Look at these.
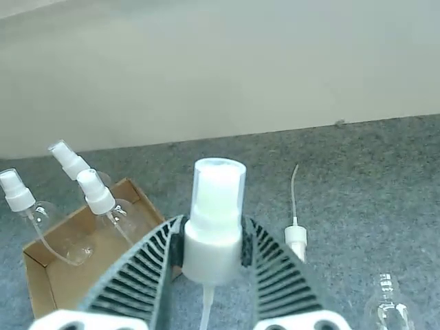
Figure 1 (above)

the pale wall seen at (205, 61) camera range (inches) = 15.7
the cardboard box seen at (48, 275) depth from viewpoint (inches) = 15.3
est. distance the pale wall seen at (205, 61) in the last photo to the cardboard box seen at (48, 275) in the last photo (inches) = 13.2
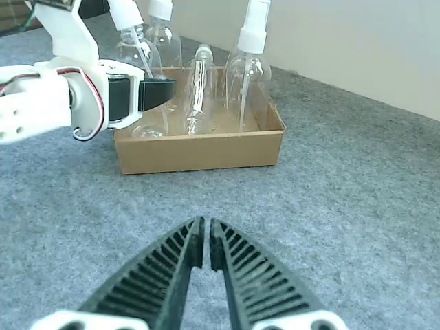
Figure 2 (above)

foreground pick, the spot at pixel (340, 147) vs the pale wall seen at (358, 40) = spot at pixel (340, 147)
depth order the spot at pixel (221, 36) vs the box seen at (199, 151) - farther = spot at pixel (221, 36)
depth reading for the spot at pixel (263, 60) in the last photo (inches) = 10.8
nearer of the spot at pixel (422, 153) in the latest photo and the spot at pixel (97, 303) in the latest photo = spot at pixel (97, 303) in the latest photo
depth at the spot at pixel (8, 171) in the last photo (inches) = 11.3
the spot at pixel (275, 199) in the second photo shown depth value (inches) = 10.9
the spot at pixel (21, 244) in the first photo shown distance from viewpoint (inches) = 17.6
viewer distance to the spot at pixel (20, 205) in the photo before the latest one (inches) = 12.6
